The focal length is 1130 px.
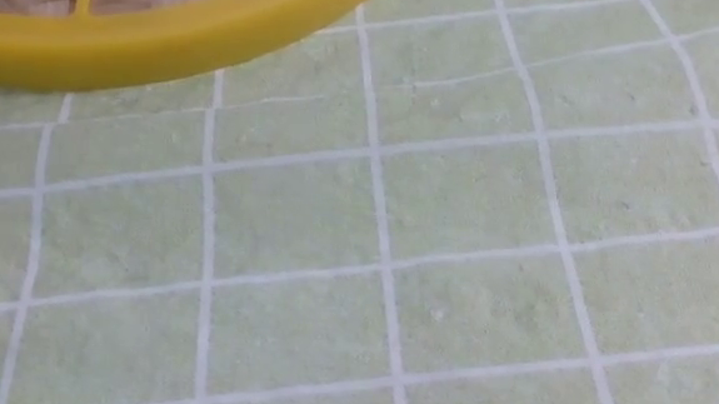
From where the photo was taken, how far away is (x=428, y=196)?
317 millimetres

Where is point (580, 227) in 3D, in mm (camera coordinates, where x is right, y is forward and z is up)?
(60, 304, -7)

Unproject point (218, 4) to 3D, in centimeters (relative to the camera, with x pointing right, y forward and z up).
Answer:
(-4.6, 37.5, 6.4)

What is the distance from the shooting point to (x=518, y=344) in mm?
276

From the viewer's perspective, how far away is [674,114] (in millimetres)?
334

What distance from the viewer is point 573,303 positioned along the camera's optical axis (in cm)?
28.4

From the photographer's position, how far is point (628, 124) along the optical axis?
33.3cm

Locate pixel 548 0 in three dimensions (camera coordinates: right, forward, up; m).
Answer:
(0.065, 0.394, 0.070)

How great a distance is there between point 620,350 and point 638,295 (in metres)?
0.019

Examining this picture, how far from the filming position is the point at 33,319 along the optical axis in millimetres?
297

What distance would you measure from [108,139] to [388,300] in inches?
4.26

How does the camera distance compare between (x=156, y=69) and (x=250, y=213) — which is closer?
(x=250, y=213)

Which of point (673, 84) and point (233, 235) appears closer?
point (233, 235)

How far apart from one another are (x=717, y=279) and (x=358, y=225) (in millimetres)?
96

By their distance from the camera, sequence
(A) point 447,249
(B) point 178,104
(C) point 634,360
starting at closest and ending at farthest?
(C) point 634,360, (A) point 447,249, (B) point 178,104

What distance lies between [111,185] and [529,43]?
14.3 cm

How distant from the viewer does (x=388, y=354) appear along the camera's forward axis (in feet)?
0.910

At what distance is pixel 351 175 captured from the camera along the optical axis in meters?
0.325

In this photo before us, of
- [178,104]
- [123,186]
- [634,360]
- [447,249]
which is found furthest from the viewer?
[178,104]

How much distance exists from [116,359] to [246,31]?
13.3 centimetres

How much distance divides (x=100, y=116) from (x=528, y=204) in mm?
138

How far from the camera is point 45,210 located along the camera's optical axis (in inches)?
12.83

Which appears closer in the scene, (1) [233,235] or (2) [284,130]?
(1) [233,235]
